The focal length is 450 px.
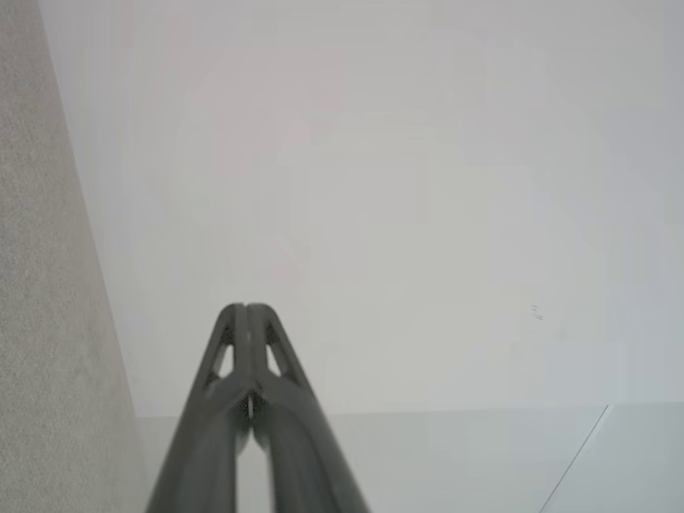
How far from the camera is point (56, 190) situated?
0.299 metres

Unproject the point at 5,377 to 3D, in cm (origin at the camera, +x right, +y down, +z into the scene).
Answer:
(-18.5, 6.8, 22.3)

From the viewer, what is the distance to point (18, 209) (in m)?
0.242

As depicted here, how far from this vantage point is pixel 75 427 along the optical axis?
1.044 feet

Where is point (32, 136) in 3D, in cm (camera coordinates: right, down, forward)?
(-19.9, -7.9, 26.2)

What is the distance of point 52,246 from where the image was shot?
0.289 metres

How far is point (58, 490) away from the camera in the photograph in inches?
11.25

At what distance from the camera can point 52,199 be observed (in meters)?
0.288

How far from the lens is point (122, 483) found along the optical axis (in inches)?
17.53

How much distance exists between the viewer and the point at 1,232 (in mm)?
222

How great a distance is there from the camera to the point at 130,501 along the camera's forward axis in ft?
1.551

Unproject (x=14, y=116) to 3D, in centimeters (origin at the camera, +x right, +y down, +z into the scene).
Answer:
(-19.5, -8.5, 23.9)
